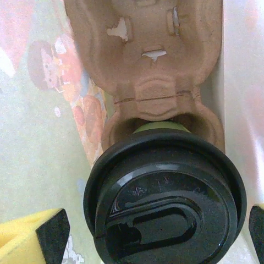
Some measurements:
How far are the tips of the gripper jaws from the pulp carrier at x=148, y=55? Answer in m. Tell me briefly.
Close to 0.144 m.

